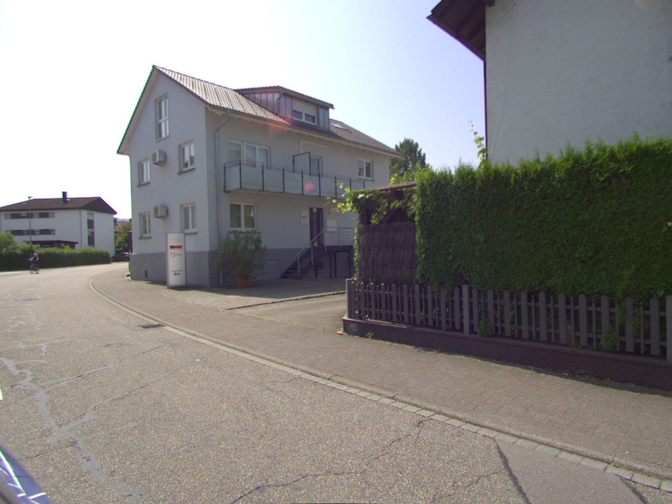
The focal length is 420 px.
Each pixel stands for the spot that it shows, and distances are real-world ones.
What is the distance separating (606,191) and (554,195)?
0.53 m

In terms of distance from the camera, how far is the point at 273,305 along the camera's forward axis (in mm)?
12089

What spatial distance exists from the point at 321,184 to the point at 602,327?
55.5 feet

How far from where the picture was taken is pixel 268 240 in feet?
65.3

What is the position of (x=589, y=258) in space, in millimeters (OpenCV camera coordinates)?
(2889, 75, 4773)

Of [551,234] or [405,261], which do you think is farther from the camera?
[405,261]

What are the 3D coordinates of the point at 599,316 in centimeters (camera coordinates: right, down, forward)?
(301, 72, 480)

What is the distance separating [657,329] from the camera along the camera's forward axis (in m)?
4.42

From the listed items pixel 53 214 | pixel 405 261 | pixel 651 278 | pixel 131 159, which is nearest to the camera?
pixel 651 278

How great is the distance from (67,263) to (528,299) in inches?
2253

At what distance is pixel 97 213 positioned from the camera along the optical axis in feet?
250

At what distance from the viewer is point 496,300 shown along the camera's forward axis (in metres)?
5.52

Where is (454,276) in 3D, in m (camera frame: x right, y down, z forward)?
(1.69, 0.34, 5.98)

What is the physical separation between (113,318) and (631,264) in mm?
10965

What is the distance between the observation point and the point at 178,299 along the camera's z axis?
14487 mm

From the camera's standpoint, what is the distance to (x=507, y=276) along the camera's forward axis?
544 centimetres

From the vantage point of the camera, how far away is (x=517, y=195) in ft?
17.3

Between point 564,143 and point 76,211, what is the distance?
261ft

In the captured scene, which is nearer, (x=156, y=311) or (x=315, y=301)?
(x=156, y=311)

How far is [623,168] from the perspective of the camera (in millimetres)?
4469

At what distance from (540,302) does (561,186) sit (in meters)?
1.44

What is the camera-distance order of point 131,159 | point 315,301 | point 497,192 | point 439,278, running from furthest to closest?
1. point 131,159
2. point 315,301
3. point 439,278
4. point 497,192

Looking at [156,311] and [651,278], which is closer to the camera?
[651,278]
